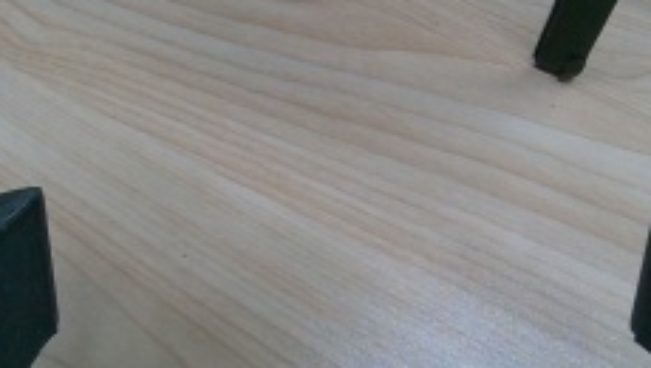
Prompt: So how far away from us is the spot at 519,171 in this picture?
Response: 0.203 m, roughly.

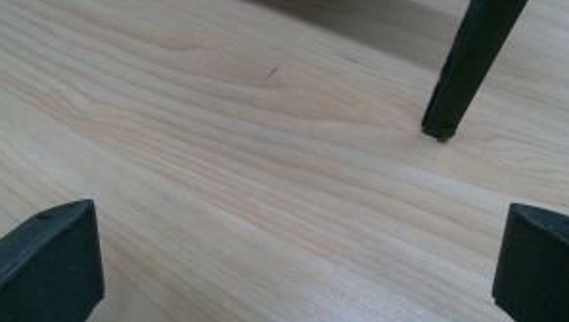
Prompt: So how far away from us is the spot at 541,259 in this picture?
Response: 0.083 m, roughly.

